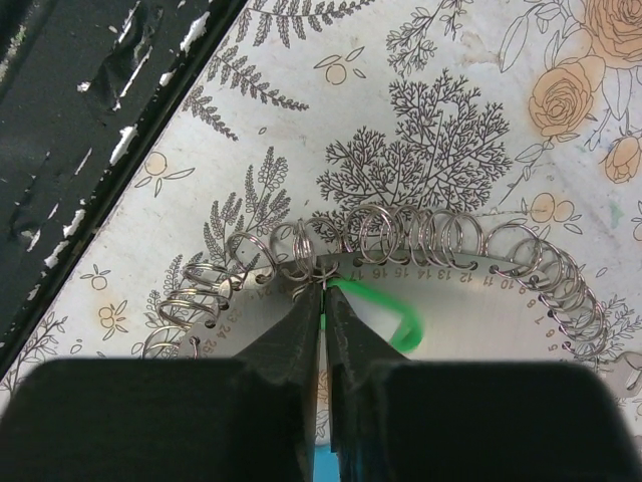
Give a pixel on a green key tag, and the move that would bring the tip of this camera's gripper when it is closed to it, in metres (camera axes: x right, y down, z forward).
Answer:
(393, 318), offset (0.030, 0.012, 0.017)

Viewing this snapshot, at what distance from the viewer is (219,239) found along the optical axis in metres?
0.152

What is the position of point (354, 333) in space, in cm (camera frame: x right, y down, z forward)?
(0.7, 2.1, 9.5)

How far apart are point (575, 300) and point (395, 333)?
8.6cm

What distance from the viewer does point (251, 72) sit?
13.8cm

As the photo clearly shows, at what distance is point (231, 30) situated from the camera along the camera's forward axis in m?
0.134

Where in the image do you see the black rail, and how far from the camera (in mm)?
[90, 121], 135 mm

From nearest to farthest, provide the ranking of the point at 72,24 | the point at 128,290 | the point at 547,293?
the point at 72,24 → the point at 128,290 → the point at 547,293

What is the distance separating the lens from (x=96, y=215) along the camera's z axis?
5.69 inches

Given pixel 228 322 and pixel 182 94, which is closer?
pixel 182 94

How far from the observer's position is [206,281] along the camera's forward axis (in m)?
0.156

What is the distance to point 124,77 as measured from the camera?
0.133 m

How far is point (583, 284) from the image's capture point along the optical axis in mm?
177

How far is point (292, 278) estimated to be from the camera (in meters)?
0.158

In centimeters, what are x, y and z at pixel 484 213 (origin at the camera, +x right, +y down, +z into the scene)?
(6.6, -1.3, 16.2)

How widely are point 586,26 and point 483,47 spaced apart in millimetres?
41

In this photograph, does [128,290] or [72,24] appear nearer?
[72,24]

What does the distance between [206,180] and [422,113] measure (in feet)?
0.280

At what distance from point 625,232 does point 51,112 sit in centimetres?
23.4
